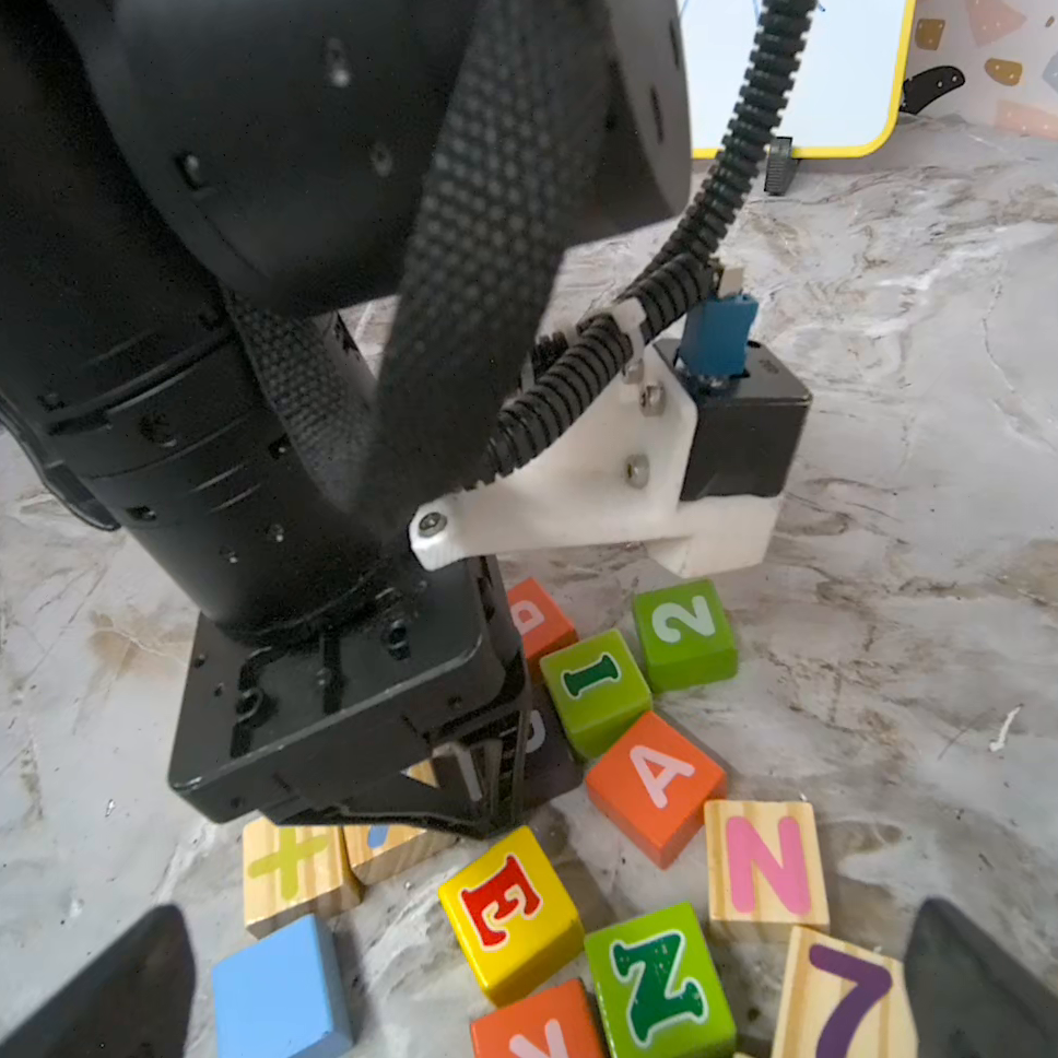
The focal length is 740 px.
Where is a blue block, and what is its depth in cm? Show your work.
Pixel: (279, 998)
Edges: (216, 1027), (345, 994)
Size in pixels = sqrt((345 - 216)**2 + (1027 - 994)**2) = 133 px
True size ~ 3.2 cm
Depth = focal length * true size / size in pixels = 740 * 3.2 / 133 = 17.8 cm
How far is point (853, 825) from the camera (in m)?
0.210
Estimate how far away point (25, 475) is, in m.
0.404
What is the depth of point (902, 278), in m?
0.395
